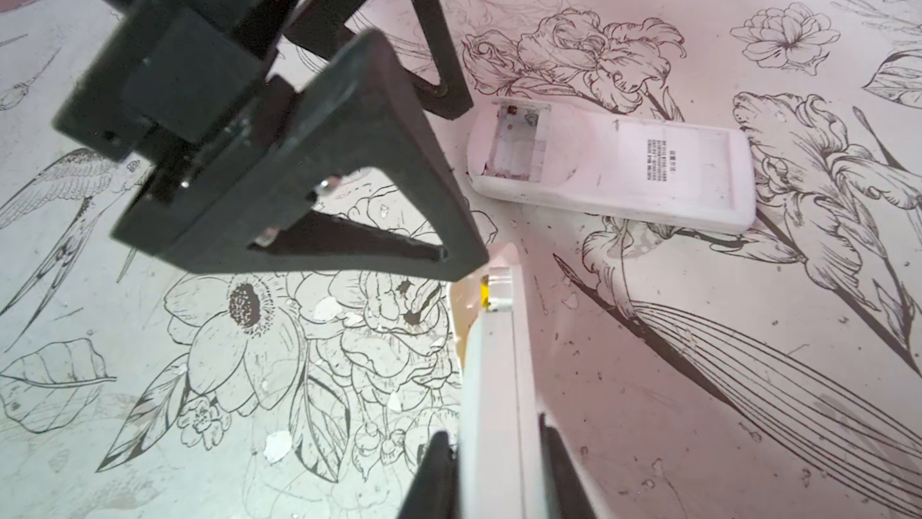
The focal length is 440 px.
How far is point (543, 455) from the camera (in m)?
0.081
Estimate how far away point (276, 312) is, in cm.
21.6
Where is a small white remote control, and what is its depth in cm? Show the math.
Location: (556, 155)
Edge pixels: (469, 140), (754, 184)
Apparent size = √((754 - 469)² + (184 - 140)²) = 288 px
True size ≈ 14.7 cm
Depth = focal length × true size / apparent size = 440 × 14.7 / 288 = 22.5 cm
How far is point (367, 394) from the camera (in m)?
0.196
